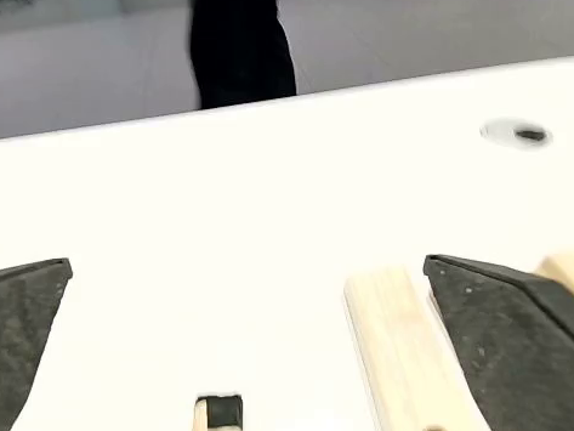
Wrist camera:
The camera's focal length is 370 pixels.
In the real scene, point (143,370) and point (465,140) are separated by 0.347 meters, point to point.
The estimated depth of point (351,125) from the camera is 0.410 meters.
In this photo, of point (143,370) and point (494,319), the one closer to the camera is point (494,319).
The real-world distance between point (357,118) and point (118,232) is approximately 0.275 meters.
